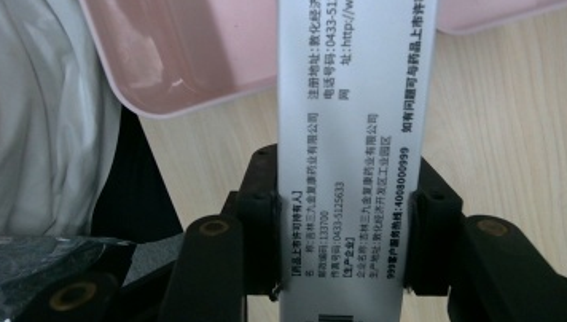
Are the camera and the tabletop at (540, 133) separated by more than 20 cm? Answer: Yep.
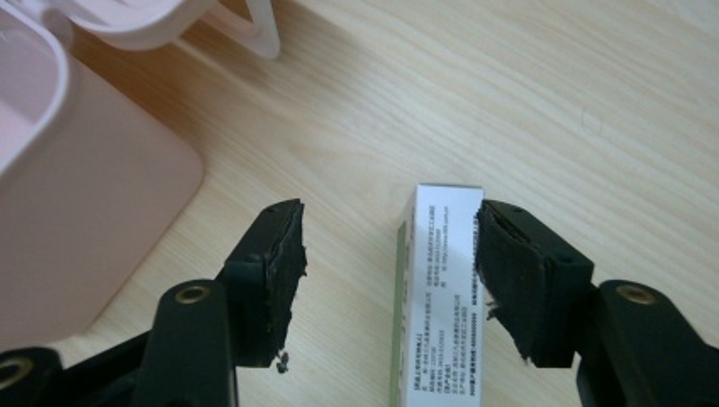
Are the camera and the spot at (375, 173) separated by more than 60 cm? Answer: Nope.
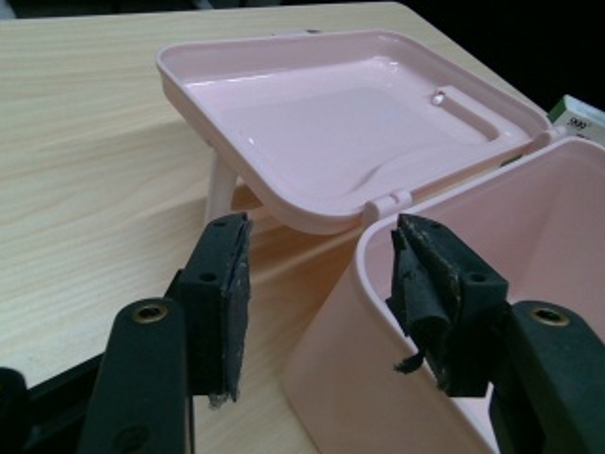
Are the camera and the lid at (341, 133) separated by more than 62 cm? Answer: Nope.
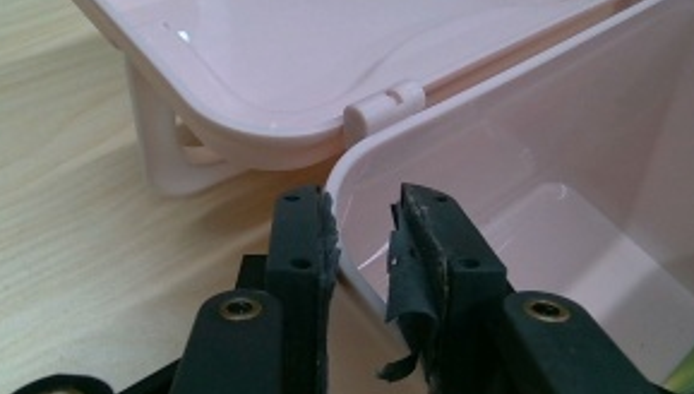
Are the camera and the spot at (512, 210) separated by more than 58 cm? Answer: Nope.
